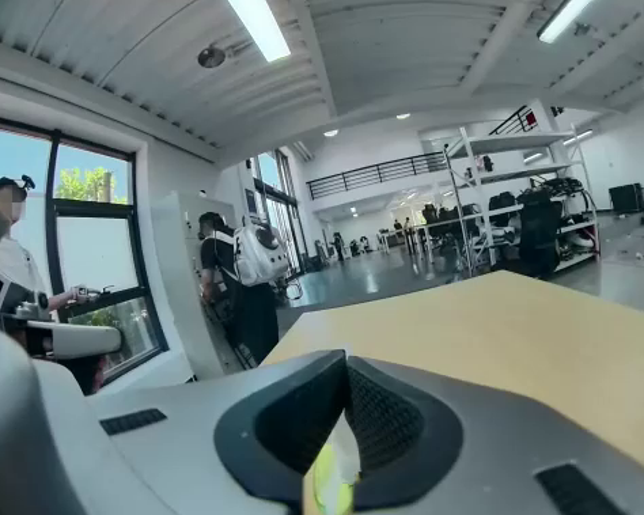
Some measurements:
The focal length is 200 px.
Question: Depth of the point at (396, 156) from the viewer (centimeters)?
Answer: 401

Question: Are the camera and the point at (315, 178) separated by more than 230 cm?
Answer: yes

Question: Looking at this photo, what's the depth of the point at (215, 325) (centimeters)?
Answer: 174

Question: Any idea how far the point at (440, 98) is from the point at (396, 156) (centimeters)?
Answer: 204

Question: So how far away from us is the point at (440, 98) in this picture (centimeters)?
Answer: 197

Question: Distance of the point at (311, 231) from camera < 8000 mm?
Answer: yes

